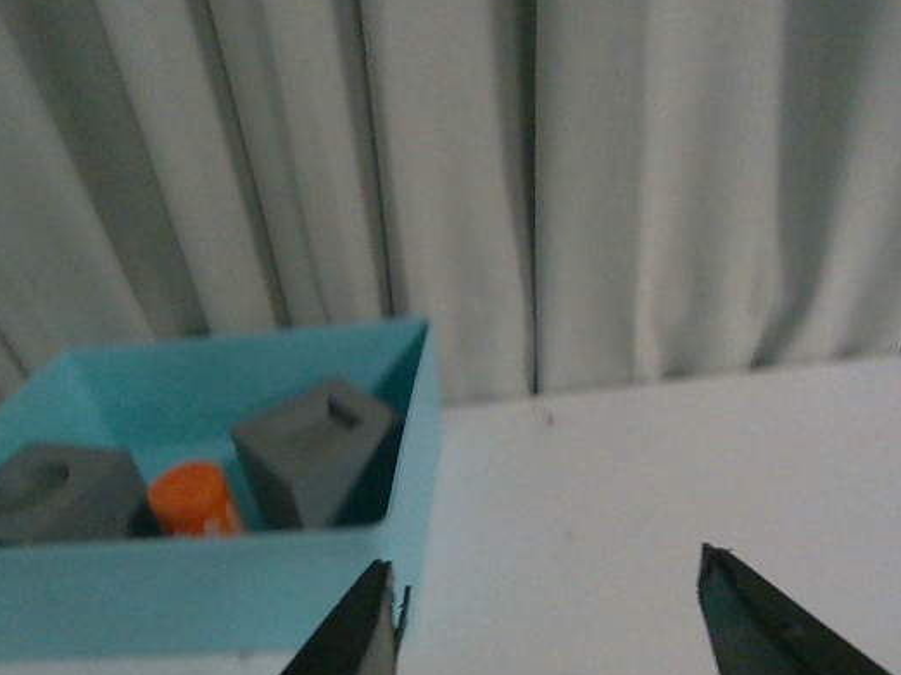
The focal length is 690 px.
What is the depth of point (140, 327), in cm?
56.3
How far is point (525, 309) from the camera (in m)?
0.561
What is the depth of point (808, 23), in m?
0.450
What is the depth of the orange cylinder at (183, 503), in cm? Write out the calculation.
Actual size ≈ 4.7 cm
Opposite edges: (153, 510), (232, 494)
Size in pixels = √((232 - 153)² + (510 - 494)²) = 81 px
Depth = focal length × actual size / size in pixels = 690 × 4.7 / 81 = 40.0 cm
